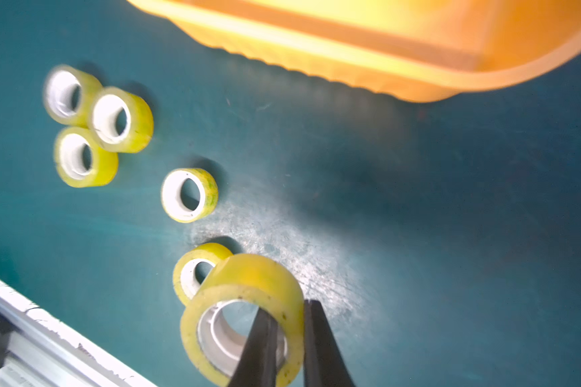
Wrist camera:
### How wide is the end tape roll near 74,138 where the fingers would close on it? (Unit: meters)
approx. 0.051 meters

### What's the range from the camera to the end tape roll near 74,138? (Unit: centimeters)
approx. 19.3 centimeters

